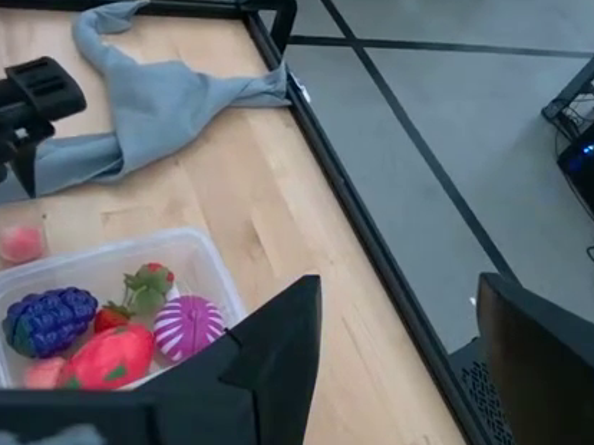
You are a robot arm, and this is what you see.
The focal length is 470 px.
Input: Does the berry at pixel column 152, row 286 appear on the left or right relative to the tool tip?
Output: Left
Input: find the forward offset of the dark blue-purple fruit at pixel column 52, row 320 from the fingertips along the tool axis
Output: About 19.0 cm
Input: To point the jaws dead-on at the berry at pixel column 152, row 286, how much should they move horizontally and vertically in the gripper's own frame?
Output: 18.1 cm left; 14.0 cm down
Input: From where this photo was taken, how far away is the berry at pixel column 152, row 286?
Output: About 39.3 cm
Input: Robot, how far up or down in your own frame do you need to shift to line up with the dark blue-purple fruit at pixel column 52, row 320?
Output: 13.5 cm down
